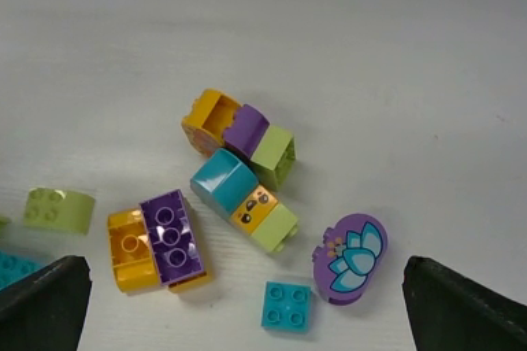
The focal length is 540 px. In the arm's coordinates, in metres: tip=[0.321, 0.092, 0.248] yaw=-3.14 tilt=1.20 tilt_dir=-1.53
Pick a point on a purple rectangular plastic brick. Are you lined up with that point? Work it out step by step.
Purple rectangular plastic brick: at (242, 136)
Going straight down, the gripper lands at: (288, 339)
Gap right in the picture ≈ -0.026 m
Gap up in the picture ≈ 0.133 m
Picture right, in the arm's axes = (cos(yaw), sin(yaw)) = (cos(-3.14), sin(-3.14)) = (-1.000, -0.002)
Picture up, in the arm's axes = (-sin(yaw), cos(yaw)) = (0.002, -1.000)
Move = gap right × picture right + gap up × picture up = -0.026 × (-1.000, -0.002) + 0.133 × (0.002, -1.000) = (0.026, -0.133) m
New position = tip + move = (0.321, 0.092) + (0.026, -0.133) = (0.347, -0.041) m
Length of the move = √(0.026² + (-0.133)²) = 0.136 m
Lined up (within 0.02 m)? 0.136 ≥ 0.02, so no
